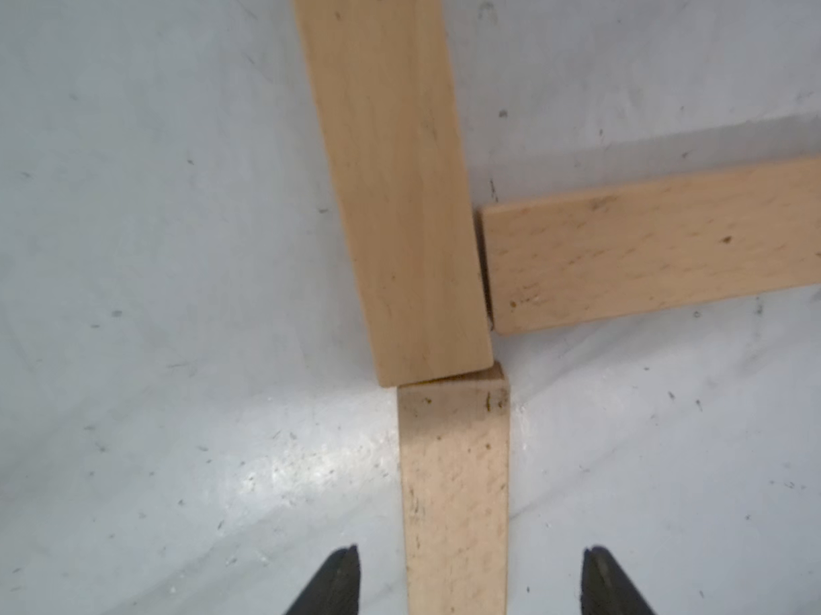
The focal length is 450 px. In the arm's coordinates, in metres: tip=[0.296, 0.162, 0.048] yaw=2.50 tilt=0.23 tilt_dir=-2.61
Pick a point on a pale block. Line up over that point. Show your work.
Pale block: at (453, 512)
Where the gripper would land: (465, 495)
Offset right in the image ≈ -0.003 m
Offset up in the image ≈ -0.005 m
Image right, in the arm's axes = (cos(yaw), sin(yaw)) = (cos(2.50), sin(2.50)) = (-0.801, 0.598)
Image up, in the arm's axes = (-sin(yaw), cos(yaw)) = (-0.598, -0.801)
Move = offset right × image right + offset up × image up = -0.003 × (-0.801, 0.598) + (-0.005) × (-0.598, -0.801) = (0.005, 0.002) m
New position = tip + move = (0.296, 0.162) + (0.005, 0.002) = (0.301, 0.164) m
Length of the move = √(0.005² + 0.002²) = 0.005 m
Lined up before the move (within 0.02 m)? 0.005 < 0.02, so yes
